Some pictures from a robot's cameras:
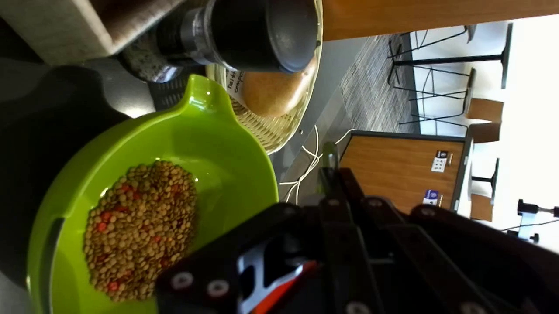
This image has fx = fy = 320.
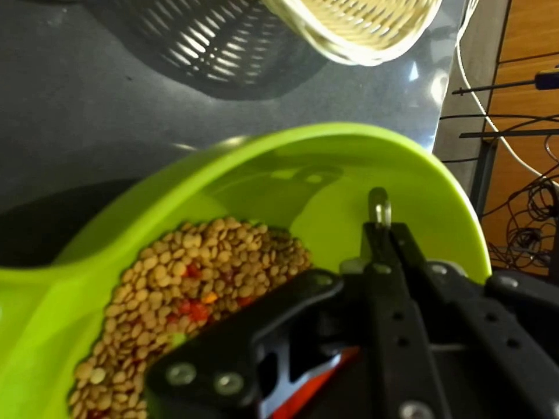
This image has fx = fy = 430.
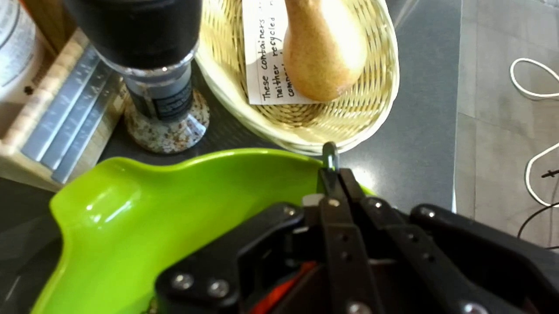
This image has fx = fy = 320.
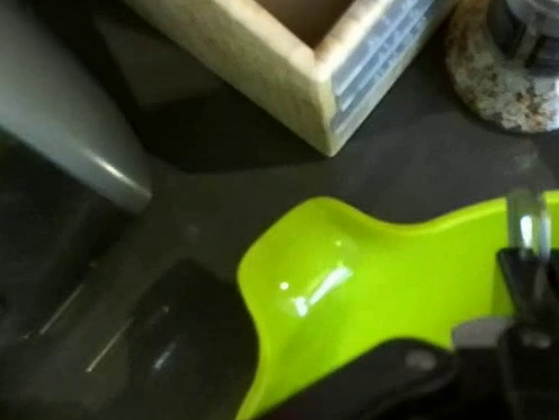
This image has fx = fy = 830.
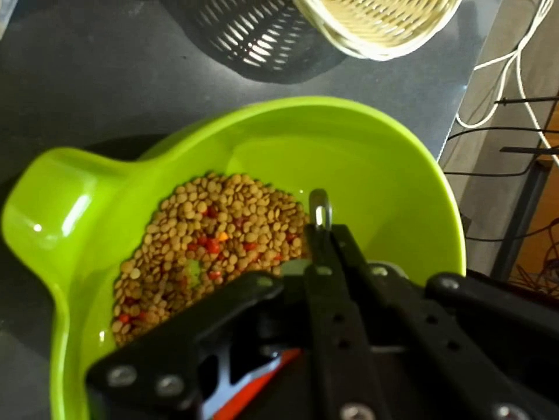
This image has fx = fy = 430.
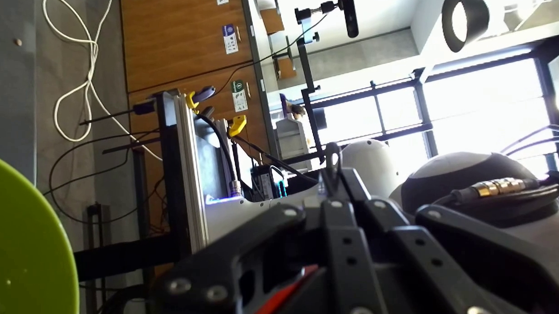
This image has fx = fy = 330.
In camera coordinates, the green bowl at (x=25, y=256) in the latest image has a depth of 0.217 m.
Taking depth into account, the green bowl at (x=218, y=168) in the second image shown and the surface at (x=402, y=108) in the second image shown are 0.197 m apart.
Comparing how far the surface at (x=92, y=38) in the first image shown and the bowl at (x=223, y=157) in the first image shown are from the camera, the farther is the bowl at (x=223, y=157) in the first image shown.
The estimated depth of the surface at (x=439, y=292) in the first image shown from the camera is 0.074 m.
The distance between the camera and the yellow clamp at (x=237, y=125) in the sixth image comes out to 0.885 m.
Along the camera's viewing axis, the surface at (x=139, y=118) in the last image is 2.026 m out.
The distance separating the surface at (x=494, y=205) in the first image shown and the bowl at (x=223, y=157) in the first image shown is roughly 4.493 m.
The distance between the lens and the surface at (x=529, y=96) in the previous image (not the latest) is 1.845 m.
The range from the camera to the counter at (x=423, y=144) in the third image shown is 0.290 m.
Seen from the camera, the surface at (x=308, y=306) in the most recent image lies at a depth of 0.081 m.
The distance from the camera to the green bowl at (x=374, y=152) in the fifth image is 0.204 m.
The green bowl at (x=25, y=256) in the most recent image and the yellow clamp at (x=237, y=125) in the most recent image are 0.686 m apart.
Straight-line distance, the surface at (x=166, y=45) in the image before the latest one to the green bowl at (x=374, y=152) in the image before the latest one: 0.114 m.
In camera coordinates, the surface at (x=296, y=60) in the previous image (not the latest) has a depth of 0.248 m.
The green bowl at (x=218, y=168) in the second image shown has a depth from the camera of 0.107 m.
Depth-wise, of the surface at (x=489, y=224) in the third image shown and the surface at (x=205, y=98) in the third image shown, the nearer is the surface at (x=205, y=98) in the third image shown.
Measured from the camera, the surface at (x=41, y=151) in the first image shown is 0.217 m away.
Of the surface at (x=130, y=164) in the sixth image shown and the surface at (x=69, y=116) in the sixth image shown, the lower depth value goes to the surface at (x=69, y=116) in the sixth image shown.
